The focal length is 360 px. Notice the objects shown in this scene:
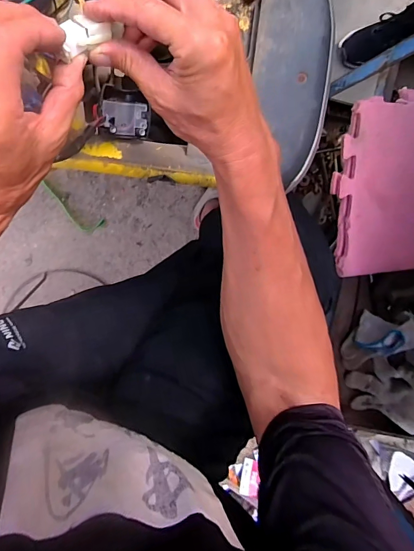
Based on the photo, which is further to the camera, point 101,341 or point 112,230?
point 112,230

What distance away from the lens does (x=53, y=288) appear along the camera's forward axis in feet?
3.16

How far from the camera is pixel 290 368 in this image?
34.0cm

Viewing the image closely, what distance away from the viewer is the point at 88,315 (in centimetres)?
47.0

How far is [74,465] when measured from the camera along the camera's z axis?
286 millimetres

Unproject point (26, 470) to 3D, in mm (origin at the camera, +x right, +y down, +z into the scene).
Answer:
(-120, 123, 265)

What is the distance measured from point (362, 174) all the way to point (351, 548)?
0.44 m

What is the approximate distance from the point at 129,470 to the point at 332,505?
140mm

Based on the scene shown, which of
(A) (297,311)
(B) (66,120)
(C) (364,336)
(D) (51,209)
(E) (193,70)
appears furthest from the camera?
(D) (51,209)

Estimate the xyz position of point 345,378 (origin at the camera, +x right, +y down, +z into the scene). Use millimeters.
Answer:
(239, 164, 710)

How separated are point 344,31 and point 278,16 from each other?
77.4 centimetres

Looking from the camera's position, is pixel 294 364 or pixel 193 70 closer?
pixel 193 70

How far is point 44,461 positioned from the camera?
0.28 metres

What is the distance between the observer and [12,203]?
237mm

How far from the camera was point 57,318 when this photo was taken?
46.3 centimetres

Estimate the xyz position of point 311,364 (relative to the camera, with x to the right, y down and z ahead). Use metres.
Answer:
(0.087, 0.069, 0.341)

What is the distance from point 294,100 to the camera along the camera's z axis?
0.38 metres

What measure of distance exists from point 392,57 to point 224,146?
496mm

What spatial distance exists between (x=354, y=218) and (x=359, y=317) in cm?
19.9

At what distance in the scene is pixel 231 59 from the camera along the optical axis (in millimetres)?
205

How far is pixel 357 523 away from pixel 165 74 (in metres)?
0.32

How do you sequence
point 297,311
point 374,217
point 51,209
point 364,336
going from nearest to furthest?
point 297,311, point 374,217, point 364,336, point 51,209

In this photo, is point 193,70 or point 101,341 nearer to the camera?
point 193,70
